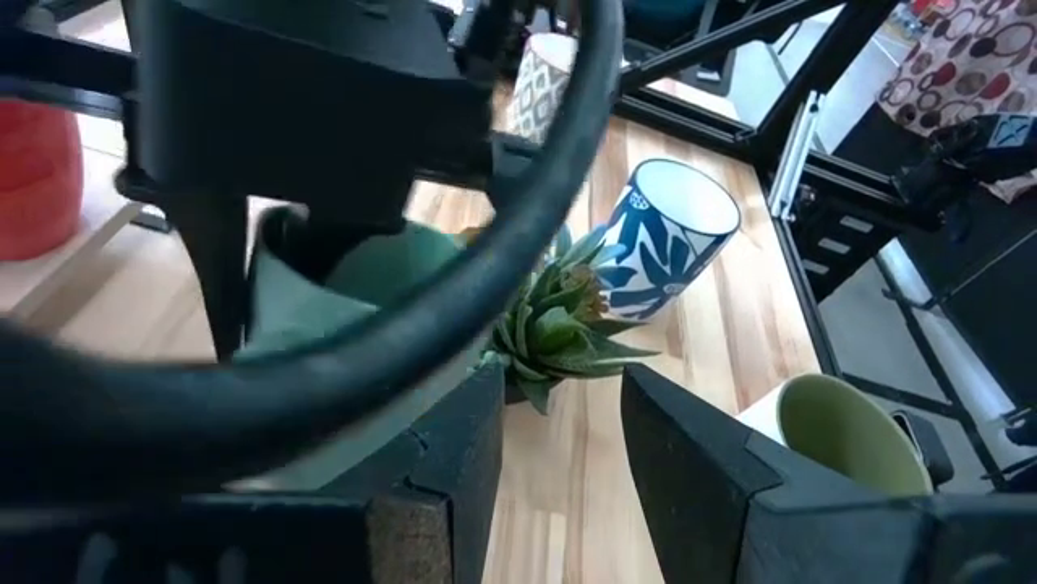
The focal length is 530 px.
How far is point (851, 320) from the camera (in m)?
2.042
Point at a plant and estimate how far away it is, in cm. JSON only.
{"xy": [553, 346], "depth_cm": 26.7}
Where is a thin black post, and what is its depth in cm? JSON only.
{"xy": [757, 26], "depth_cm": 56.9}
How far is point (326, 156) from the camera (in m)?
0.094
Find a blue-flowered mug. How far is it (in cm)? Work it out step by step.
Location: (674, 219)
Endpoints: (616, 209), (696, 275)
Size in the image = sqrt((696 - 616)^2 + (275 - 209)^2) = 104 px
True size: about 7.4 cm
Depth = focal length * true size / size in the image = 530 * 7.4 / 104 = 37.7 cm
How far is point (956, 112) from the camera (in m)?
2.163
